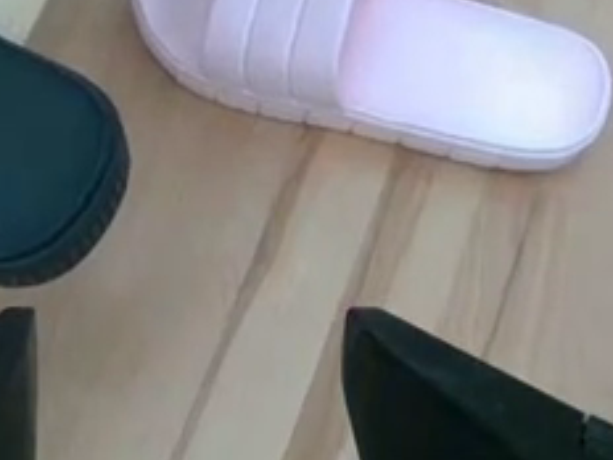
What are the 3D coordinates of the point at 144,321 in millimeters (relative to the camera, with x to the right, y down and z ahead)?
(-81, 45, 420)

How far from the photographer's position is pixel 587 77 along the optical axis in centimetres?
45.7

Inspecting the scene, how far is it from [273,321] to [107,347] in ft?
0.272

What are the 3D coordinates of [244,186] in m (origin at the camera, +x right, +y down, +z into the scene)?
(-0.034, -0.023, 0.450)

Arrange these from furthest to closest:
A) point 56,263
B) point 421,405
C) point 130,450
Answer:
point 130,450 > point 56,263 > point 421,405

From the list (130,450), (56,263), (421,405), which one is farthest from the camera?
(130,450)

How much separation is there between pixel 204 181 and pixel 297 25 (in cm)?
9.2

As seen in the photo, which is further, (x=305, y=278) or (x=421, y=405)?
(x=305, y=278)

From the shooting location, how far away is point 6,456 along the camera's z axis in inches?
3.16

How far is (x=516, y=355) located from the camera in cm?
44.5

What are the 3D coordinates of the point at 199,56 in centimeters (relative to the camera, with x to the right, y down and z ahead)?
(-5.6, -9.0, 44.1)

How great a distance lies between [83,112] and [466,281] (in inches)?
9.77

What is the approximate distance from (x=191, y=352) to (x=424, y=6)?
0.699 feet

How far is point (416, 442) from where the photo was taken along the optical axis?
91 mm

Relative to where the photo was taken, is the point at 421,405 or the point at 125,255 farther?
the point at 125,255

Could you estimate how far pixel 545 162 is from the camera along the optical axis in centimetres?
45.7

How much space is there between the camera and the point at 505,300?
1.486 ft

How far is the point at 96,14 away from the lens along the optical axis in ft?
1.534

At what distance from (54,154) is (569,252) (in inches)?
11.63

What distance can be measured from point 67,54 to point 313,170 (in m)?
0.149

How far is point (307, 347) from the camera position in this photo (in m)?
0.429

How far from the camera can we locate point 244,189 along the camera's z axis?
449 millimetres
